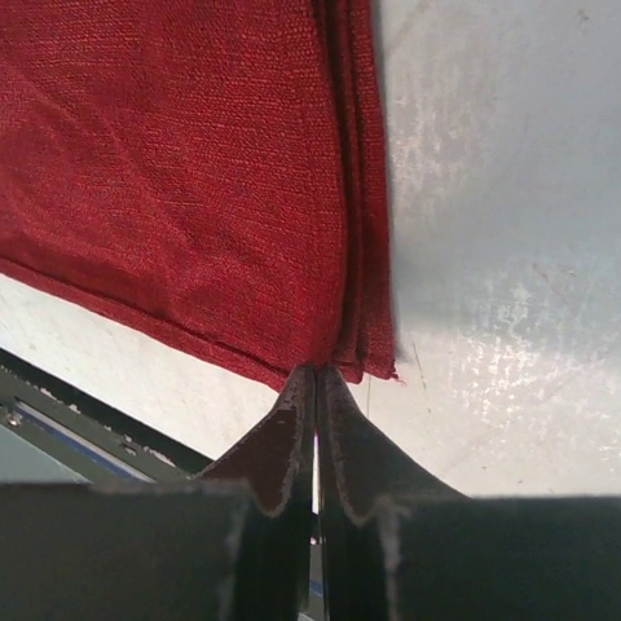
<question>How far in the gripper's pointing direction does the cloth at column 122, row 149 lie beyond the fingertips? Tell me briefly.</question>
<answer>0.05 meters along the approach axis.</answer>
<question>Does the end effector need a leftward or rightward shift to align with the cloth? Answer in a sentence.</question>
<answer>I'm going with left.</answer>
